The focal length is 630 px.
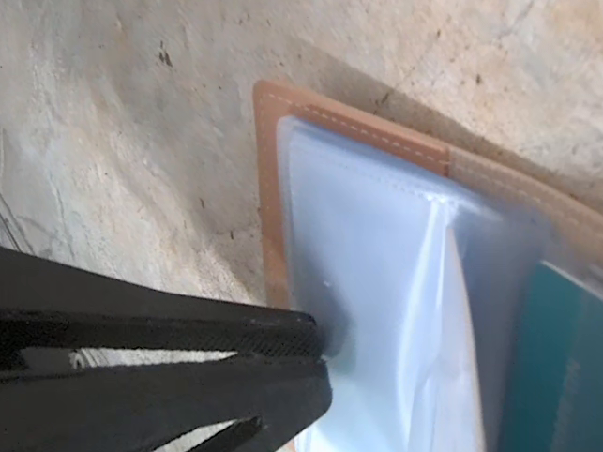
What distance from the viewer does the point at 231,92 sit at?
0.20 metres

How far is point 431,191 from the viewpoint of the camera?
0.12 meters

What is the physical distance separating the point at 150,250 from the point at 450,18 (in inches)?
7.59

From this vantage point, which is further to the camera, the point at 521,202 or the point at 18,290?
the point at 18,290

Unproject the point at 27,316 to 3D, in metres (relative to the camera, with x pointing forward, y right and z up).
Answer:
(0.160, -0.055, -0.018)

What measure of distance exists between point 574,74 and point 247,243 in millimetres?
133

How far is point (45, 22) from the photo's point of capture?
0.35 metres

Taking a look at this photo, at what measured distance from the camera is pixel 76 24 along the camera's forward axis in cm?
30.7

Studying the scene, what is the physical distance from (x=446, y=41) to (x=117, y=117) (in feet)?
0.64

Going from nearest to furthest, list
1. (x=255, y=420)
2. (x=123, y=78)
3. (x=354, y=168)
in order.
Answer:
(x=354, y=168) < (x=255, y=420) < (x=123, y=78)

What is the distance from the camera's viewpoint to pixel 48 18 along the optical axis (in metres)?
0.34

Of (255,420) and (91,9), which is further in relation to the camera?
(91,9)

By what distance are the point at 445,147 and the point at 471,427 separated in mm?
50

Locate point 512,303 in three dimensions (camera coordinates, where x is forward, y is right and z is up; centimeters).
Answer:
(10.5, 3.7, -1.3)

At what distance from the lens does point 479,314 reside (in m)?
0.11

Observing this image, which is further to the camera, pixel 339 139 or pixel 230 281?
pixel 230 281

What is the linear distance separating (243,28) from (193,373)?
0.09m

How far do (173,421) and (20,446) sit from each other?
2.7 centimetres

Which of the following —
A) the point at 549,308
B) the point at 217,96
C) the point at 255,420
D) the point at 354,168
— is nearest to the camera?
the point at 549,308

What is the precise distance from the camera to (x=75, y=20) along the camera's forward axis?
0.31 m

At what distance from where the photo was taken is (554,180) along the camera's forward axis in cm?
10.4

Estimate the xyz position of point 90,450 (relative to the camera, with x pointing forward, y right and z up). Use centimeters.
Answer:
(14.6, -3.9, -4.2)

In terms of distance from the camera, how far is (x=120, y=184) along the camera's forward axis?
301mm
